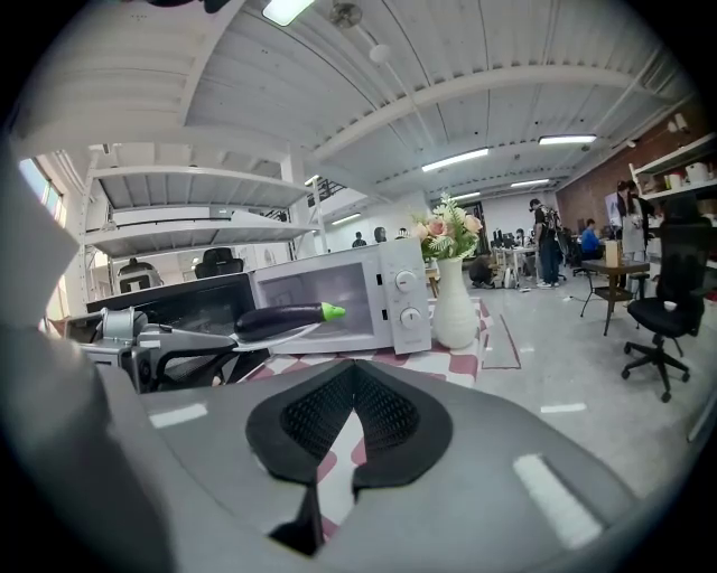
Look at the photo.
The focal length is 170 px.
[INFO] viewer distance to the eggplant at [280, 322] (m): 0.219
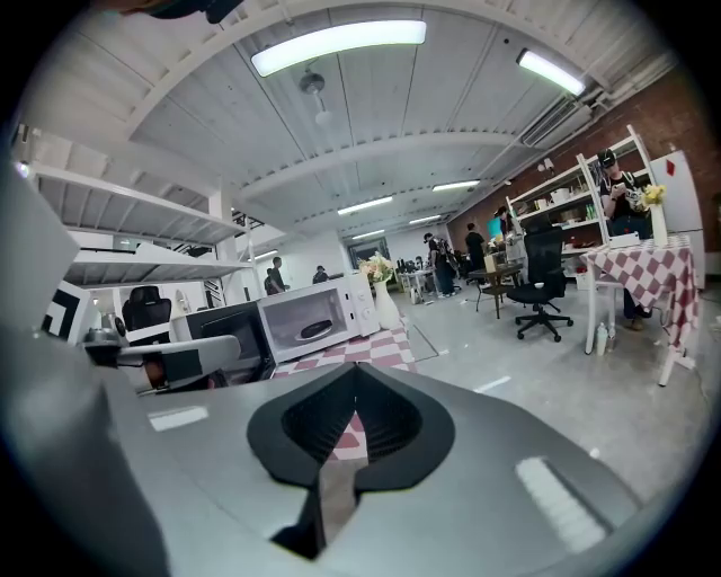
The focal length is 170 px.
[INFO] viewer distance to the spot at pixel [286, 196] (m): 2.985
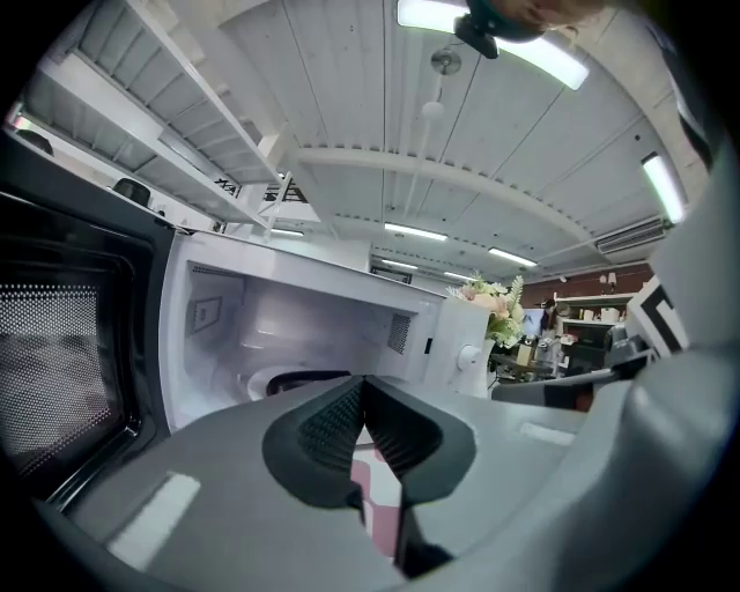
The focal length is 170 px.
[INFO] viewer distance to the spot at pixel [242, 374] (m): 0.253
